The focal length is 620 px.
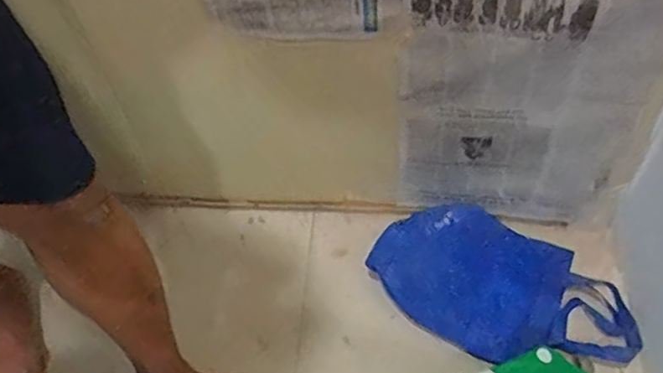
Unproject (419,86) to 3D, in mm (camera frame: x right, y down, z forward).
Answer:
(112, -127, 785)

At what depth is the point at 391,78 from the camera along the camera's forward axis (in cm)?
78.7

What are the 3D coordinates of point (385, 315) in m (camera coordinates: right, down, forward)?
(0.081, 0.194, 0.938)

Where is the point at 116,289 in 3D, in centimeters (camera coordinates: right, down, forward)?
(-22.5, 10.8, 66.4)

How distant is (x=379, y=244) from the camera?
95.8cm

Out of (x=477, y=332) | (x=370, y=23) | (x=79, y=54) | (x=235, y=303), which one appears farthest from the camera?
(x=235, y=303)

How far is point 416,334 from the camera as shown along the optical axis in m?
0.915

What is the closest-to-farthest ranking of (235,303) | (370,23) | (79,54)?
(370,23) → (79,54) → (235,303)

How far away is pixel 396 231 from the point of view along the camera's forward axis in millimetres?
956

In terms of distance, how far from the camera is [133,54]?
78.9 cm

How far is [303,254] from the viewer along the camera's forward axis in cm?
100.7

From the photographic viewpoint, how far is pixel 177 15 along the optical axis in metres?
0.731

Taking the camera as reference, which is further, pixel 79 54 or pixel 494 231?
pixel 494 231

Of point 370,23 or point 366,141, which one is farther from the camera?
point 366,141

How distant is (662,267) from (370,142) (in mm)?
466

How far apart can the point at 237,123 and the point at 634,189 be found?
583 mm

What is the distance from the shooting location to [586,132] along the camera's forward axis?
0.827m

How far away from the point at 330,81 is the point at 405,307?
35.4 centimetres

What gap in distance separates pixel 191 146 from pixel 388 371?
44.0 centimetres

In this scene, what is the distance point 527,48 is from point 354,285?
1.494ft

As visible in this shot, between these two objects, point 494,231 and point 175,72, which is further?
point 494,231

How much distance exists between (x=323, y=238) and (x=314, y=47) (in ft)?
1.190

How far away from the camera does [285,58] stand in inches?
31.26
